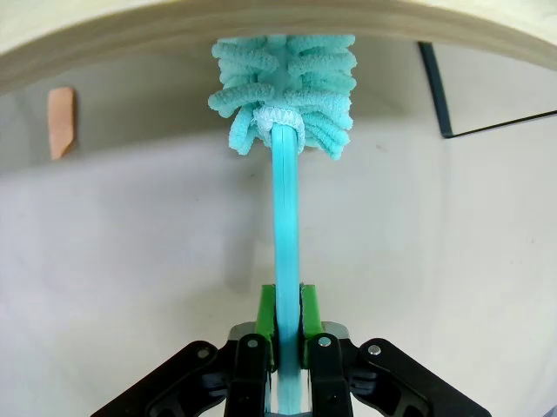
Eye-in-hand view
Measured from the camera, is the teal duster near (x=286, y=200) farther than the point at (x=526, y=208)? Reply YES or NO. NO
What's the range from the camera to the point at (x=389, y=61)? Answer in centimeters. 21
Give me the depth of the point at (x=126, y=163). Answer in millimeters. 183
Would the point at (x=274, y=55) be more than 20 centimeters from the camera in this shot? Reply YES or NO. NO
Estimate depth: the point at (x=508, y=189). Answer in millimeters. 234
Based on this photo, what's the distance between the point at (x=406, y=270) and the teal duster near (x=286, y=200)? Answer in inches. 5
